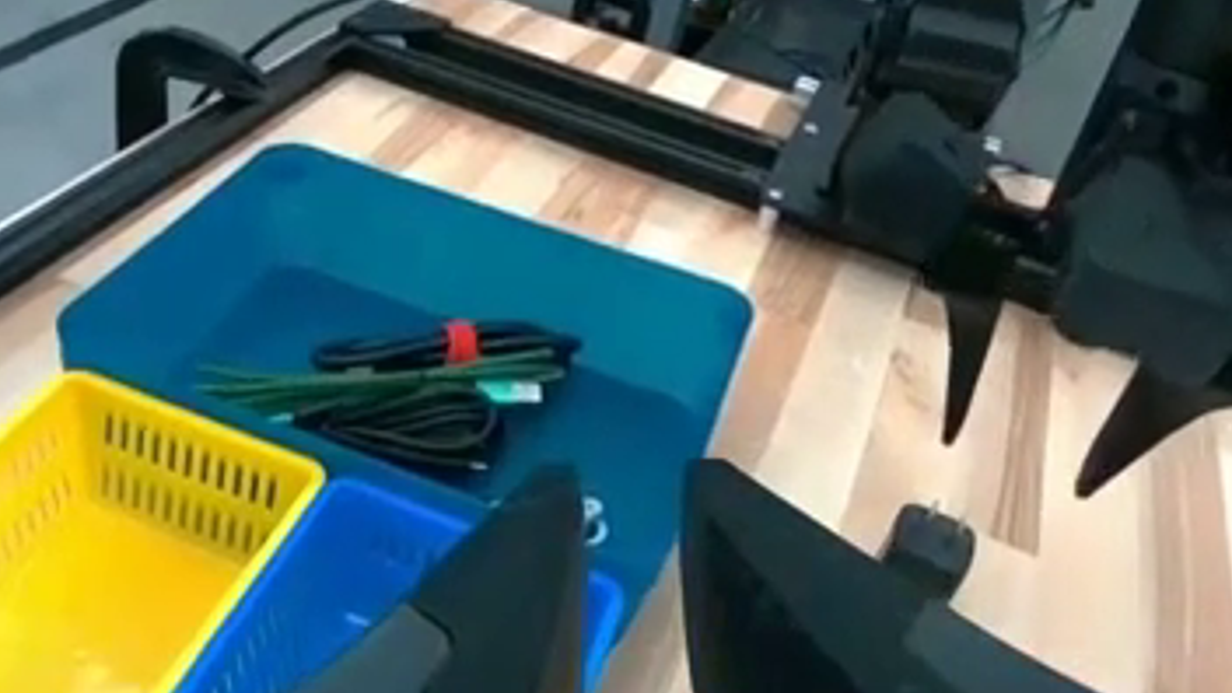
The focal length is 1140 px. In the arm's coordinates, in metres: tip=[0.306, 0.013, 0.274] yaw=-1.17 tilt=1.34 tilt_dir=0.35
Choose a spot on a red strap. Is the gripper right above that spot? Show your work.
Red strap: pixel (456, 327)
Where the gripper would land: below the image
Error right in the image ≈ -0.004 m
Error up in the image ≈ 0.360 m
Image right, in the arm's axes = (cos(yaw), sin(yaw)) = (cos(-1.17), sin(-1.17)) = (0.390, -0.921)
Image up, in the arm's axes = (-sin(yaw), cos(yaw)) = (0.921, 0.390)
Move = error right × image right + error up × image up = -0.004 × (0.390, -0.921) + 0.360 × (0.921, 0.390) = (0.330, 0.144) m
Goal = tip + move = (0.306, 0.013) + (0.330, 0.144) = (0.636, 0.157) m
Length of the move = √(0.330² + 0.144²) = 0.360 m
Lined up (within 0.02 m)? 0.360 ≥ 0.02, so no
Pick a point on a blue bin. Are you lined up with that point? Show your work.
Blue bin: pixel (365, 547)
Where the gripper would land: below the image
Error right in the image ≈ -0.028 m
Error up in the image ≈ 0.216 m
Image right, in the arm's axes = (cos(yaw), sin(yaw)) = (cos(-1.17), sin(-1.17)) = (0.390, -0.921)
Image up, in the arm's axes = (-sin(yaw), cos(yaw)) = (0.921, 0.390)
Move = error right × image right + error up × image up = -0.028 × (0.390, -0.921) + 0.216 × (0.921, 0.390) = (0.188, 0.110) m
Goal = tip + move = (0.306, 0.013) + (0.188, 0.110) = (0.494, 0.123) m
Length of the move = √(0.188² + 0.110²) = 0.218 m
Lined up (within 0.02 m)? 0.218 ≥ 0.02, so no
